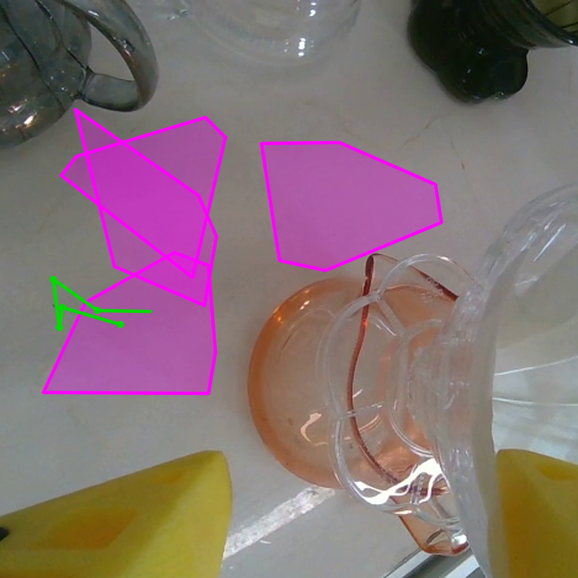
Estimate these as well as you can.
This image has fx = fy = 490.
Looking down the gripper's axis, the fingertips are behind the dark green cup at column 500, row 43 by 10 in.
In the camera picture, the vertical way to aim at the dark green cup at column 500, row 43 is up.
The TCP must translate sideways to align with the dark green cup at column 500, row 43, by 3 in to the right.
